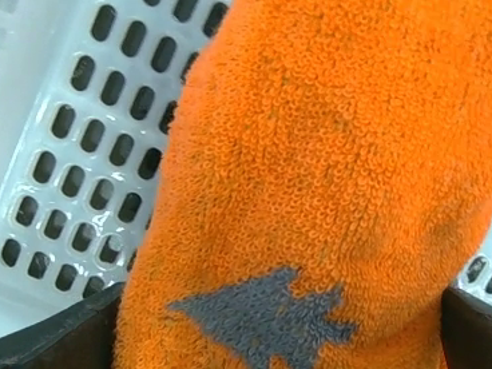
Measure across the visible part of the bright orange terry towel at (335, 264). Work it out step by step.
Real size ≈ 6.8 cm
Endpoints: (156, 204), (437, 299)
Apparent size = √((437 - 156)² + (299 - 204)²) = 297 px
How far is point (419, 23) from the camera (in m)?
0.103
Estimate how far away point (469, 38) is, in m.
0.104
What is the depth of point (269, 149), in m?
0.106
